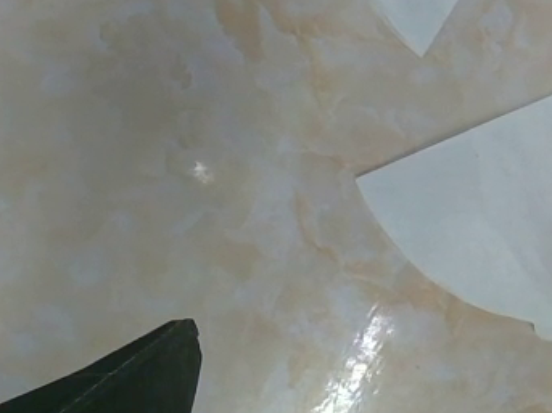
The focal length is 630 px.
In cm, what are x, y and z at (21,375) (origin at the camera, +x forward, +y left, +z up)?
(25.3, 9.7, -6.5)

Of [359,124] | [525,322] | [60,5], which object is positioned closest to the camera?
[60,5]

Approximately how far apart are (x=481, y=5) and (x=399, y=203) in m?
0.094

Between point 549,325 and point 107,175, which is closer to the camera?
point 107,175

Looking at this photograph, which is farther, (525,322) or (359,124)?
(525,322)

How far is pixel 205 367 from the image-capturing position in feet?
0.868

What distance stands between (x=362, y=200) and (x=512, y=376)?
11.8 centimetres

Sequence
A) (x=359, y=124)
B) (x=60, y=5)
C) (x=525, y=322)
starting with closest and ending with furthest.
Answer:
(x=60, y=5)
(x=359, y=124)
(x=525, y=322)

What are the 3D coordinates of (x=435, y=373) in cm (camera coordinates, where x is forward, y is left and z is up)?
(28.3, -7.4, -7.8)

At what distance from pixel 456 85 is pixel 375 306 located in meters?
0.103

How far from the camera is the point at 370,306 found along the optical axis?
0.275 m

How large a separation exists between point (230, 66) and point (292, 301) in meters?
0.098

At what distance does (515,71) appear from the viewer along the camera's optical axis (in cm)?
27.7

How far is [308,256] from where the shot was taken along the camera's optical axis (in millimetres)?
268

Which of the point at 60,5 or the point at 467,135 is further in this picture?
the point at 467,135

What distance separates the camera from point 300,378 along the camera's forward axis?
0.893ft

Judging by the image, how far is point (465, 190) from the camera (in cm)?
27.7

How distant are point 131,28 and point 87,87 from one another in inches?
1.08

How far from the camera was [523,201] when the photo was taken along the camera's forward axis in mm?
283

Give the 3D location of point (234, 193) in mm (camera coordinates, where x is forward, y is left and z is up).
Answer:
(261, 16, 5)

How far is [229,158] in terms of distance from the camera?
0.851 ft

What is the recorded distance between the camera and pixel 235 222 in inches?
10.30

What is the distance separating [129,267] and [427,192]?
12.9cm
